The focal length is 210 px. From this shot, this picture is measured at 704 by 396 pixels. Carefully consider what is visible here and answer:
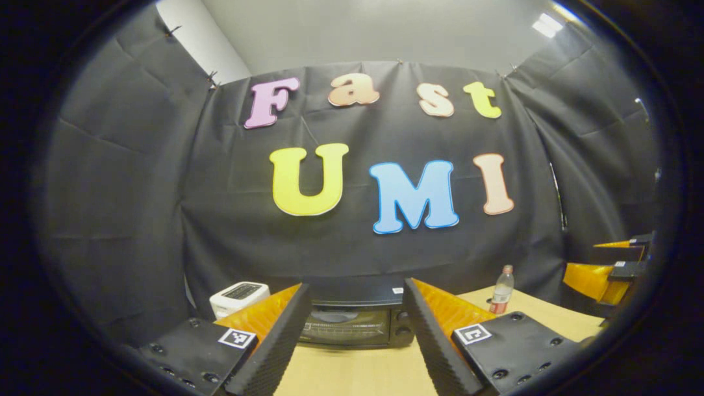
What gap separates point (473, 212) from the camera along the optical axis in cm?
76.3

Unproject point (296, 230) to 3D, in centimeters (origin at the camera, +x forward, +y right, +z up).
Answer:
(80.7, -22.3, -14.8)

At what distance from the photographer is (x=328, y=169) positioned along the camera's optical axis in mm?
857

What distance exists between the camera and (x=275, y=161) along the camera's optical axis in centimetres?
88.0

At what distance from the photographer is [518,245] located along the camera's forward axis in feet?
2.266

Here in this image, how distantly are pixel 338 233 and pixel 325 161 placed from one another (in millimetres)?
348

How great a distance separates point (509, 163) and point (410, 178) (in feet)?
1.761

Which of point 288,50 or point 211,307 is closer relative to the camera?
point 211,307

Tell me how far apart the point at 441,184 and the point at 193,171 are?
121.3 centimetres

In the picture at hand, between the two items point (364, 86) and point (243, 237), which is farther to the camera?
point (364, 86)

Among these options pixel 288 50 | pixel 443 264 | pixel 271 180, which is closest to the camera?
pixel 443 264

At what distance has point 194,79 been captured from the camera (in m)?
0.883

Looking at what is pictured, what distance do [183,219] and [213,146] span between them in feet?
1.558

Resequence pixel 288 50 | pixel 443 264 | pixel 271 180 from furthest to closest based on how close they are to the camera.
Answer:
pixel 288 50
pixel 271 180
pixel 443 264

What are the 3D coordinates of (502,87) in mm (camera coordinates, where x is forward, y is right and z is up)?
(854, 941, 765)

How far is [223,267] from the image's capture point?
0.786 metres

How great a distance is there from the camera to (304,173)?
87.1 cm

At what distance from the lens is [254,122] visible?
97.2 cm

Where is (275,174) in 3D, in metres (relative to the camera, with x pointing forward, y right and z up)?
(0.863, -0.335, 0.113)

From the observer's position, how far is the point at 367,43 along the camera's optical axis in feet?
6.350

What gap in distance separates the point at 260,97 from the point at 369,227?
1036mm

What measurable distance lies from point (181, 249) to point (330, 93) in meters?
1.197

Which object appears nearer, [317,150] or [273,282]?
[273,282]
